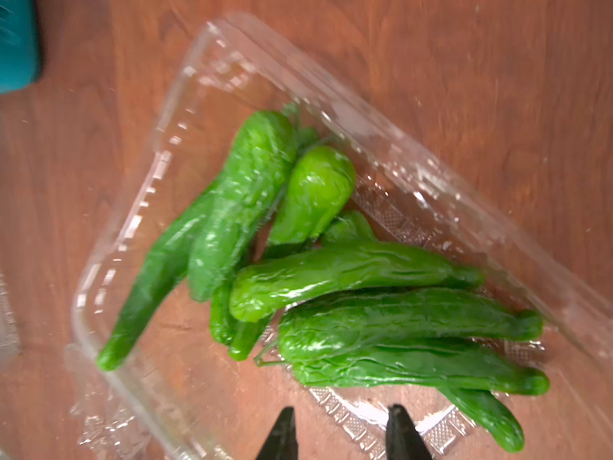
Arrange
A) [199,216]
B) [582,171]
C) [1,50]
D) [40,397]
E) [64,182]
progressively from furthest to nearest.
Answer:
1. [40,397]
2. [64,182]
3. [1,50]
4. [199,216]
5. [582,171]

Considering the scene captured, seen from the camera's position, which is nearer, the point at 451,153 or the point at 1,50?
the point at 451,153

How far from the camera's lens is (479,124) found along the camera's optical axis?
12.1cm

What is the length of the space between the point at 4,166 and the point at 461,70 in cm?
28.5

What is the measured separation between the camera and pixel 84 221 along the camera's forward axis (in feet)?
0.72

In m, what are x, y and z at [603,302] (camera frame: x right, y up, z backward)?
(0.110, -0.025, -0.107)

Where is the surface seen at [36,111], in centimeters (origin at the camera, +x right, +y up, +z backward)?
(-16.2, 6.7, -22.8)

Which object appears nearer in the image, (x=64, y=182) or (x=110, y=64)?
(x=110, y=64)

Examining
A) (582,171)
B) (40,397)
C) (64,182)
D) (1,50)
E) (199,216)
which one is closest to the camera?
(582,171)

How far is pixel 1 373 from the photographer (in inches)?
10.61

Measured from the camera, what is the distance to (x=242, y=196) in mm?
127

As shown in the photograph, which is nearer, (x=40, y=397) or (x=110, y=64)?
(x=110, y=64)

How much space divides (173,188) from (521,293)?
175mm

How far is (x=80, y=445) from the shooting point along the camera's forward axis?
241mm

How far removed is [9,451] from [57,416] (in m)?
0.07

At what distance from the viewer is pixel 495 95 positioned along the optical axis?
0.12m

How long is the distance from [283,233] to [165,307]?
0.336 feet

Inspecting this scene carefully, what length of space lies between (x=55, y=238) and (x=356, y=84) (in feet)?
0.69

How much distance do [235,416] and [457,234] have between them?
0.481 feet

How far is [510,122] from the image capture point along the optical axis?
11.6 cm

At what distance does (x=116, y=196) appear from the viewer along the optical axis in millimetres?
206

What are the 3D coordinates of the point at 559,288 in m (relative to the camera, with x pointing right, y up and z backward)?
(0.097, -0.021, -0.112)

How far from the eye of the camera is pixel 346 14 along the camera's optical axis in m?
0.14
